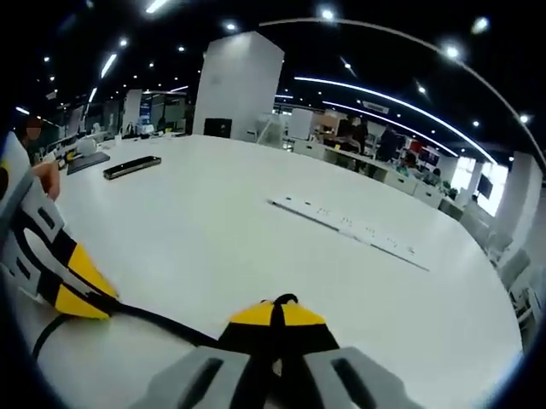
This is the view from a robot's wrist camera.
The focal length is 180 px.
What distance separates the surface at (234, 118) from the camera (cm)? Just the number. 228.0
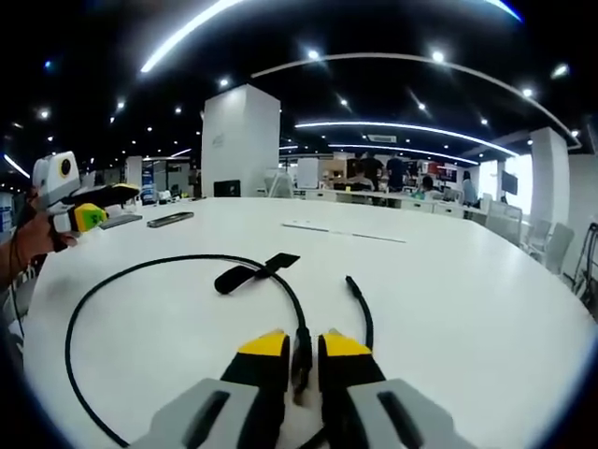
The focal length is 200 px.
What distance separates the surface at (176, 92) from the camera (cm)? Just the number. 236.3
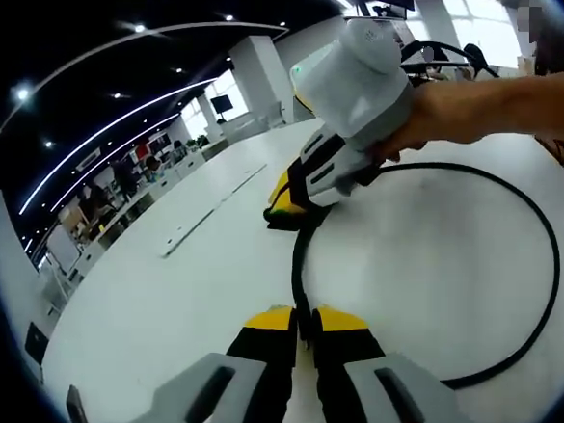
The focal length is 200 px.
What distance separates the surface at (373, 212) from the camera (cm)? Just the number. 18.1
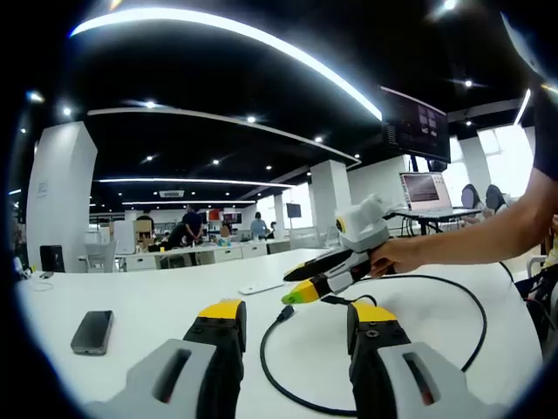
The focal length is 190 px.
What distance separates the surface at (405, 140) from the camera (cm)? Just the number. 74.5
